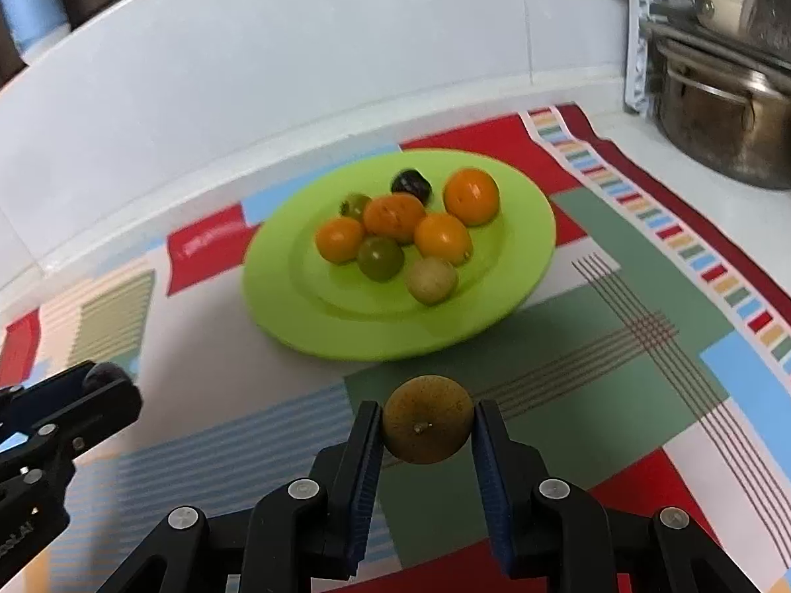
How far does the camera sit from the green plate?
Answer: 0.249 metres.
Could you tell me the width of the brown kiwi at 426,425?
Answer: I'd put it at 0.025 metres.
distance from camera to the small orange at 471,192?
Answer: Looks like 0.265 metres.
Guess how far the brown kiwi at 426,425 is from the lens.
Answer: Maybe 0.107 metres.
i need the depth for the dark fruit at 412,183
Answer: 0.294 metres from the camera.
